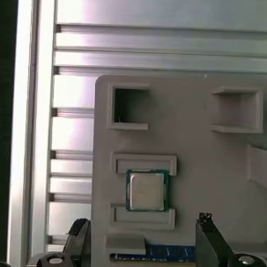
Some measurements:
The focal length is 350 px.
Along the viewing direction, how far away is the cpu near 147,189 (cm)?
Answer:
30.5cm
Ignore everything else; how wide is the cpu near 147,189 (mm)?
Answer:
37mm
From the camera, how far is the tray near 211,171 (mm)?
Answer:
320mm
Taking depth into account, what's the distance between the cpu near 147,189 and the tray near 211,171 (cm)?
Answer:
6.3cm
